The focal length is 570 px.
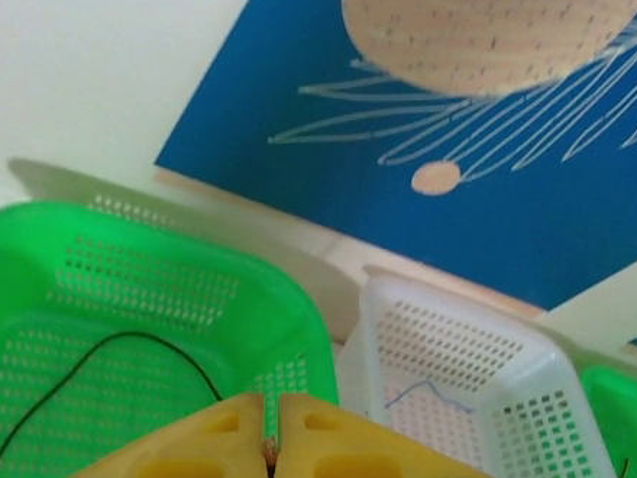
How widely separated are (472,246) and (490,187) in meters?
0.073

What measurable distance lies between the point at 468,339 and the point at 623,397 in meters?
0.223

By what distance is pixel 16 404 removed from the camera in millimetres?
370

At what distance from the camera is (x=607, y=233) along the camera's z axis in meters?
0.497

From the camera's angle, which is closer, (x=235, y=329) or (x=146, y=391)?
(x=146, y=391)

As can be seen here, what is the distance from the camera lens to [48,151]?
1.249 ft

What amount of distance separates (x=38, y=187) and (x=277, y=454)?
39.7 centimetres

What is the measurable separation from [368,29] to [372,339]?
240mm

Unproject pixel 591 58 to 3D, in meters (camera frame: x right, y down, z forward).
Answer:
(0.166, -0.110, 0.357)

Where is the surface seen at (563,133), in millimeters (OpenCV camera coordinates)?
(168, -73, 405)

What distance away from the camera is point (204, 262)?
423 mm

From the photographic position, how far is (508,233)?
489 millimetres

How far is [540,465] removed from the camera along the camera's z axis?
56.9 centimetres

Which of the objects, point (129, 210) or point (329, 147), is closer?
point (329, 147)

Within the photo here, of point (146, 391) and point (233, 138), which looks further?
point (146, 391)

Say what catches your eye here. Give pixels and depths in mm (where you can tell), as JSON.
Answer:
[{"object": "white basket", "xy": [553, 374], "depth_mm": 595}, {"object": "faint bluish cable", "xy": [427, 383]}, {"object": "black cable", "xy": [142, 335]}]

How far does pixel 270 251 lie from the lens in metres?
0.486

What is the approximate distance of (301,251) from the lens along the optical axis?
1.607 feet
